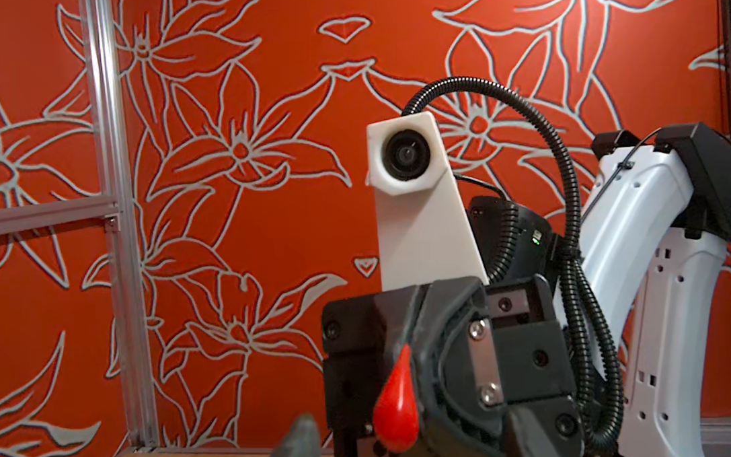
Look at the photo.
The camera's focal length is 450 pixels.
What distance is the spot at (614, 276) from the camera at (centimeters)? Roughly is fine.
30
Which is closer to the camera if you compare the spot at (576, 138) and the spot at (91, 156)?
spot at (576, 138)
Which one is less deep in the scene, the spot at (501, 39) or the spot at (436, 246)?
spot at (436, 246)
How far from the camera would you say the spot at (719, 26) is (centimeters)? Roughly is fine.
59
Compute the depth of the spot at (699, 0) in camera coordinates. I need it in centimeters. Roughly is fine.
59
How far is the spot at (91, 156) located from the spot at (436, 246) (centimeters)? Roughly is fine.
84
